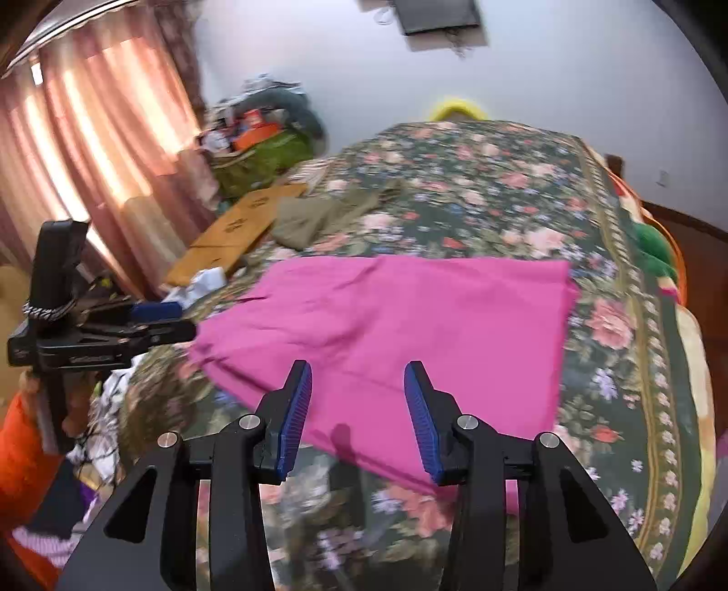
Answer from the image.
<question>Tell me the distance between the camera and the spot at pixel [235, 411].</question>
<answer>17.8 cm</answer>
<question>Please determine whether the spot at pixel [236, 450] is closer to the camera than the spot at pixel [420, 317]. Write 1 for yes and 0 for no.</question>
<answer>1</answer>
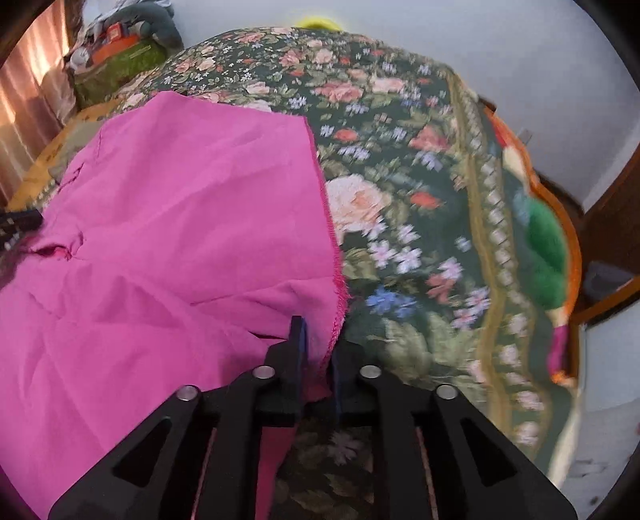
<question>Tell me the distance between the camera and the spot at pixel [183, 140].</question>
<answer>17.0 cm</answer>
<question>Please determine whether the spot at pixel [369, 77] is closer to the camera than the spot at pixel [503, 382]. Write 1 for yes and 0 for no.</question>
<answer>0</answer>
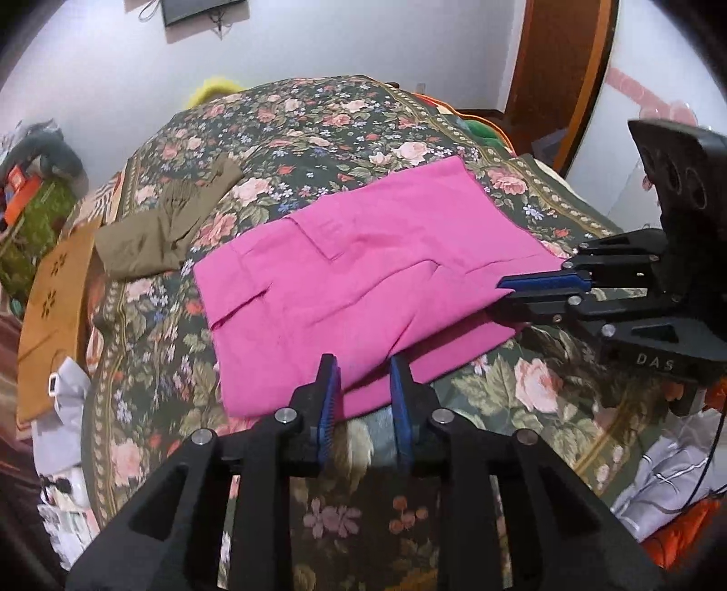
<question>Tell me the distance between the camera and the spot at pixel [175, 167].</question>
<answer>48.5 cm</answer>
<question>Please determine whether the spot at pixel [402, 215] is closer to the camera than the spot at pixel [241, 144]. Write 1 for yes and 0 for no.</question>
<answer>1</answer>
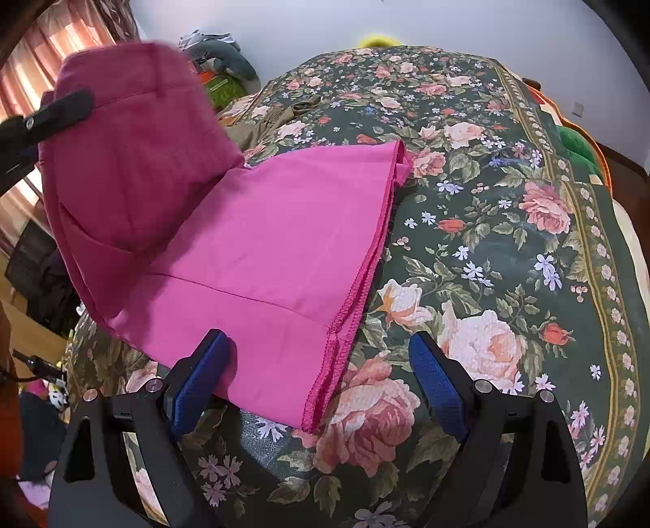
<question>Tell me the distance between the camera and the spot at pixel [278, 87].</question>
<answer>62.0 cm</answer>
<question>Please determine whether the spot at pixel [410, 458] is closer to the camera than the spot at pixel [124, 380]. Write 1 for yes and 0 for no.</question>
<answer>1</answer>
